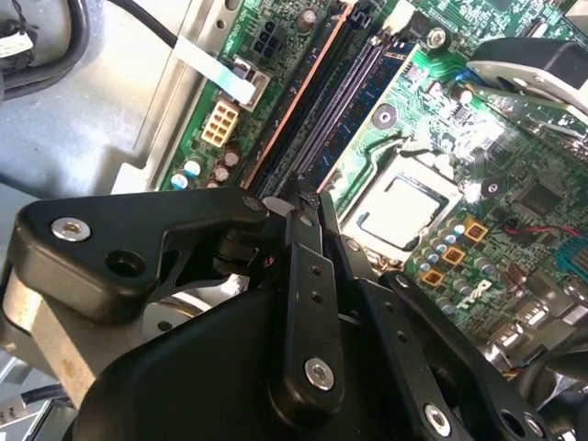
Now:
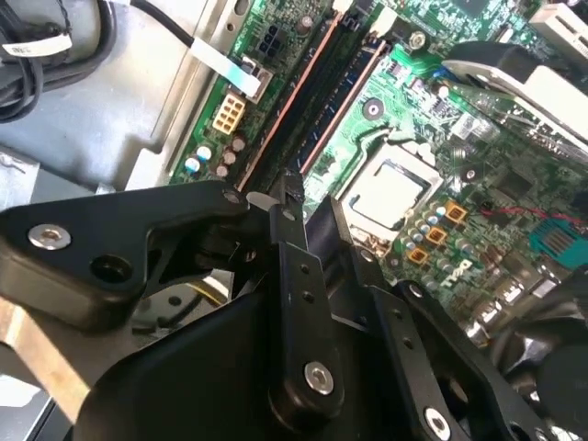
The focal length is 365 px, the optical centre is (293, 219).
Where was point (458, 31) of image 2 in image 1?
[484, 27]
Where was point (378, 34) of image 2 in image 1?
[392, 31]
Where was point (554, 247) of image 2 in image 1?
[584, 266]
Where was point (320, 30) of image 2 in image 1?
[324, 27]
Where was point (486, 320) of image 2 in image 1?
[506, 344]
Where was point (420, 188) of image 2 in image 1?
[436, 204]
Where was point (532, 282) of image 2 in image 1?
[560, 306]
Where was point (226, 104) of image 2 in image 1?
[217, 112]
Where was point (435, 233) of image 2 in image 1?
[453, 253]
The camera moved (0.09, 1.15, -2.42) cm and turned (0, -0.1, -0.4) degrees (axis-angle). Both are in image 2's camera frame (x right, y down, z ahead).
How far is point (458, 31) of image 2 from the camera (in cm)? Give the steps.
Same point in image 1: (484, 27)
Lens distortion: small
Corrected for the turn = (484, 27) rotated by (0, 0.1, 0.4) degrees = (486, 28)
Shift in x = 486 − 458 = 28 px
Pixels from centre = 486 − 293 = 193 px
Depth = (focal length × move right − pixels from centre × move ahead) / shift = (365 × 0.09 − 193 × (-2.42)) / 28 = (32.85 − (-467.06)) / 28 = 499.91 / 28 = 17.9 cm
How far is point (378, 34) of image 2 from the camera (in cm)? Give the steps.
Same point in image 1: (392, 31)
Lens distortion: small
Corrected for the turn = (392, 31) rotated by (0, 0.1, 0.4) degrees = (394, 32)
Shift in x = 394 − 378 = 16 px
Pixels from centre = 394 − 293 = 101 px
Depth = (focal length × move right − pixels from centre × move ahead) / shift = (365 × 0.09 − 101 × (-2.42)) / 16 = (32.85 − (-244.42)) / 16 = 277.27 / 16 = 17.3 cm
